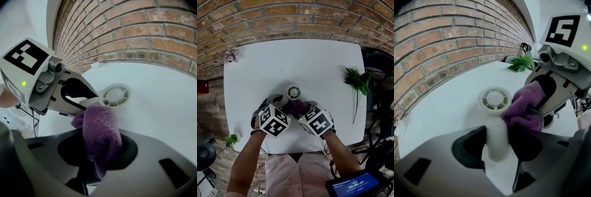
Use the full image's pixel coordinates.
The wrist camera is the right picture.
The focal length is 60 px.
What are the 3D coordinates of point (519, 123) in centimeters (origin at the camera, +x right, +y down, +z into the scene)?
(3.8, 3.5, 7.1)

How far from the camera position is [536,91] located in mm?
74

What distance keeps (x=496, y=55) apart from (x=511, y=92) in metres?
0.437

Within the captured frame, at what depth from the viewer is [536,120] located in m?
0.064

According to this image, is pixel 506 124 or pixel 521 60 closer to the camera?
pixel 506 124

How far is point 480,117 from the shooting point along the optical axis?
134 millimetres

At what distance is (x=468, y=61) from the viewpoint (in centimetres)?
28.8

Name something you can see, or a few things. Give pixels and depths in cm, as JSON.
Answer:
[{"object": "cloth", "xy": [525, 108], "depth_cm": 7.6}]

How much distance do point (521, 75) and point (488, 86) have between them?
19.8 centimetres

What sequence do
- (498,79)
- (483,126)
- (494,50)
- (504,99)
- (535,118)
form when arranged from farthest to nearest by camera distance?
(494,50)
(498,79)
(504,99)
(483,126)
(535,118)

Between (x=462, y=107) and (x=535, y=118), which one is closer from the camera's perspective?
(x=535, y=118)

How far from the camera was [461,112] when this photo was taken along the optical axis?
0.142 meters

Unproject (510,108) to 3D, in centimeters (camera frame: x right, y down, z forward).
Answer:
(3.4, 1.9, 10.2)

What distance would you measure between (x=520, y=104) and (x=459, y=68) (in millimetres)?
336

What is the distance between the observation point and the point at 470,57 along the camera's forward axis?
0.283m

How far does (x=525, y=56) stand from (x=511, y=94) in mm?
270

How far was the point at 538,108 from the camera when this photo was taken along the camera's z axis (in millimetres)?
76

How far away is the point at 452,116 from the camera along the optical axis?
0.134 m
